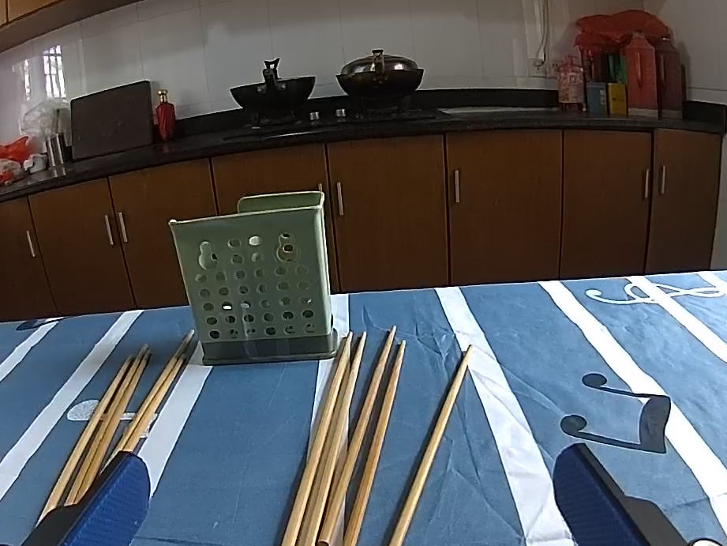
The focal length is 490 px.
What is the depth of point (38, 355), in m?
0.504
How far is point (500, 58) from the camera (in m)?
1.873
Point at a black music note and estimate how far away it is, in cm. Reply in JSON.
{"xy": [653, 418], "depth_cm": 32.3}
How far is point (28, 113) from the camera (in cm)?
183.2
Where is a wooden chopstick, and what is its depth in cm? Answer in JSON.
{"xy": [456, 382], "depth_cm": 39.5}
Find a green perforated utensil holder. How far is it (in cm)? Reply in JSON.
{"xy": [255, 268], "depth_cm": 41.8}
